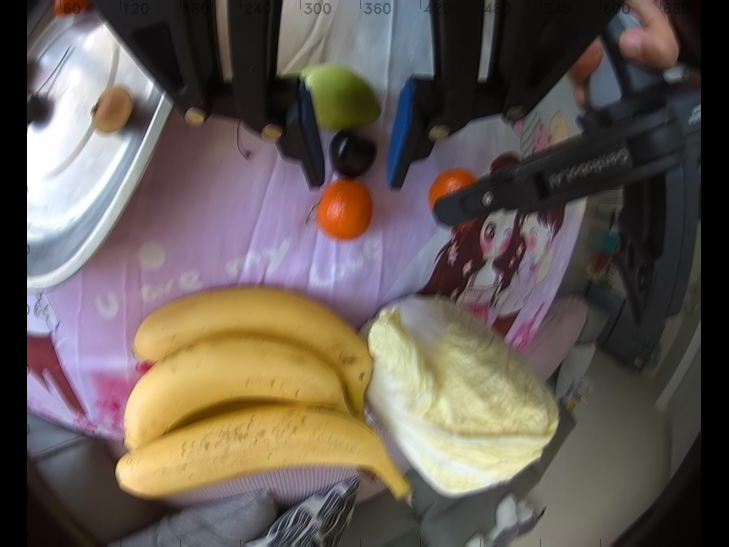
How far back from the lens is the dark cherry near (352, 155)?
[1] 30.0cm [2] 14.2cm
2
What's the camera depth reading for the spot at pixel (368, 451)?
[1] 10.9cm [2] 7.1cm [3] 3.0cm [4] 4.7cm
1
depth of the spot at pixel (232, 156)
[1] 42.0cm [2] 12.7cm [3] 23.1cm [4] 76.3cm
2
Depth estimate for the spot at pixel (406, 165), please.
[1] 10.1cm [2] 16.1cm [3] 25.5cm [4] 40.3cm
1
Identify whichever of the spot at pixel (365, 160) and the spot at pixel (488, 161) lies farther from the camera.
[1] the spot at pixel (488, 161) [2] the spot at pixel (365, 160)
1
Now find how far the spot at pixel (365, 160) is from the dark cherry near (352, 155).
0.9cm
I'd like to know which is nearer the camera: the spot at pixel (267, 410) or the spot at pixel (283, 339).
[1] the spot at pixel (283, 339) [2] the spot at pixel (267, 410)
2
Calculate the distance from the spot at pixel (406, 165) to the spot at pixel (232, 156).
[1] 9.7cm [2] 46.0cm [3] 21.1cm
1
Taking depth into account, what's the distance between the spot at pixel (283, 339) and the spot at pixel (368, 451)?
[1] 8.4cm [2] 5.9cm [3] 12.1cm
1
